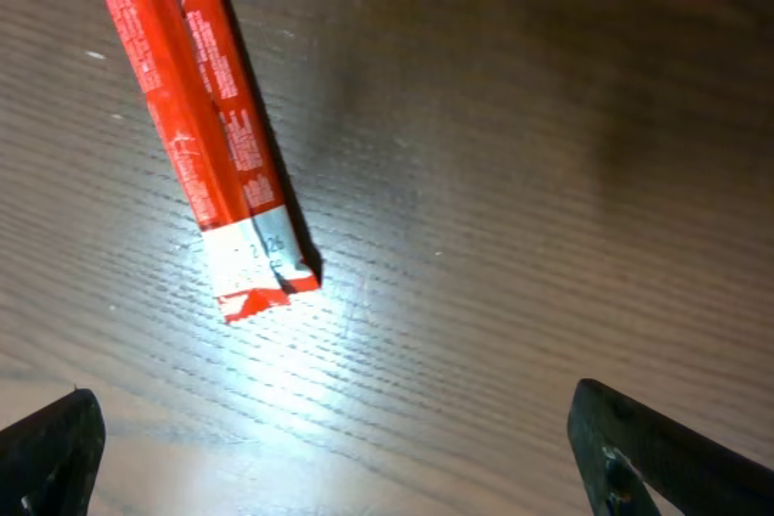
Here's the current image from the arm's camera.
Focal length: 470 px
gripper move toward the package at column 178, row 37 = 3.8 cm left / 7.3 cm up / 6.0 cm forward
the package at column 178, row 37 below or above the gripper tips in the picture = above
